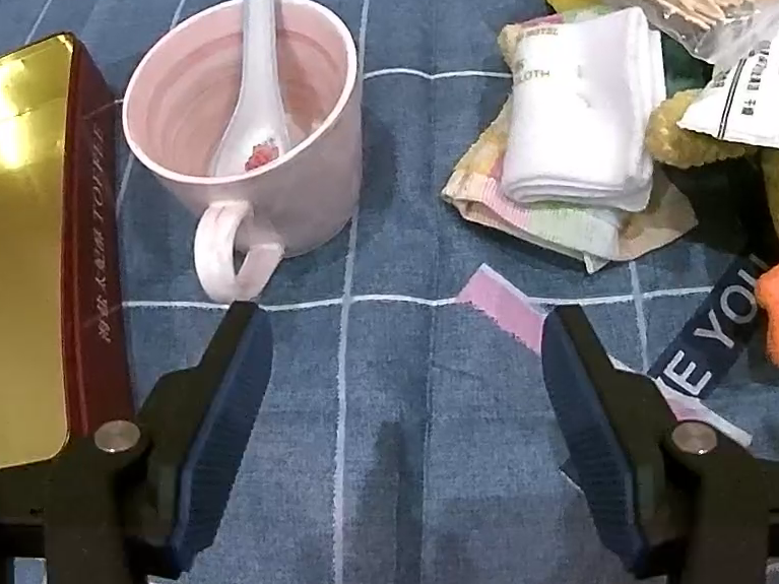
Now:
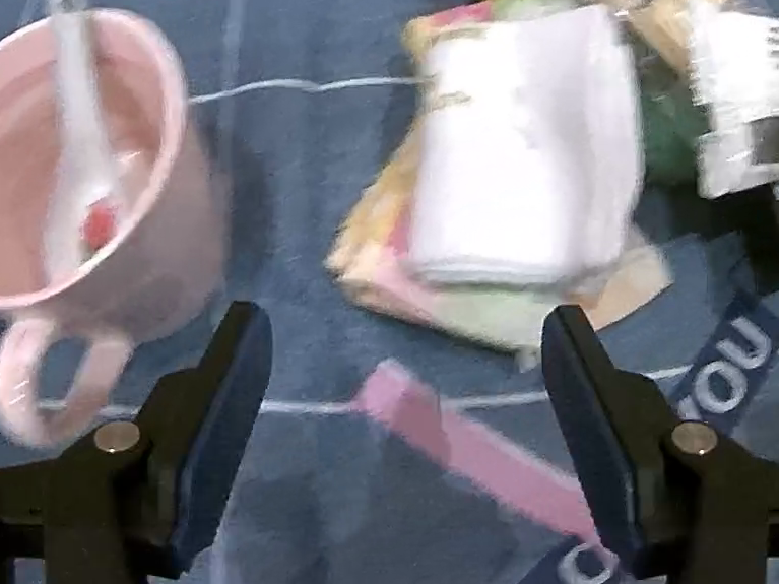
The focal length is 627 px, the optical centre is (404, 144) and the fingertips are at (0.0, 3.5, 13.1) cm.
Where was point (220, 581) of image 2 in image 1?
[341, 437]
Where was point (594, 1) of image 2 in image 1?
[634, 6]
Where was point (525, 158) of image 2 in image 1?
[586, 114]
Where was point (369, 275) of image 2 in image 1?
[475, 197]
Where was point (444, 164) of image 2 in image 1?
[530, 117]
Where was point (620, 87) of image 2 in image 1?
[652, 62]
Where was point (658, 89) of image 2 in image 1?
[689, 83]
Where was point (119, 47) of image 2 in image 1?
[296, 24]
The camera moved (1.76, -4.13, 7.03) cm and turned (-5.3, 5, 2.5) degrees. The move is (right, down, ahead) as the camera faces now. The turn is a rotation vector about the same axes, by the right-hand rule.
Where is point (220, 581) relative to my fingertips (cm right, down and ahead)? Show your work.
Same point in image 1: (341, 437)
Lens distortion: too large to triangulate
Estimated depth ≈ 15.2 cm
Right of the camera ≈ -5.6 cm
Down from the camera ≈ 13.4 cm
From the fingertips = (right, down, depth) - fingertips = (-5.6, 13.4, 15.2) - (0.0, 3.5, 13.1) = (-5.6, 9.9, 2.1) cm
Between the fingers? no
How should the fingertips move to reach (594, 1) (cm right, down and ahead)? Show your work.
Same point in image 1: (634, 6)
Lens distortion: too large to triangulate
Estimated depth ≈ 19.8 cm
Right of the camera ≈ 6.3 cm
Down from the camera ≈ -4.8 cm
From the fingertips = (right, down, depth) - fingertips = (6.3, -4.8, 19.8) - (0.0, 3.5, 13.1) = (6.3, -8.3, 6.7) cm
Between the fingers? no
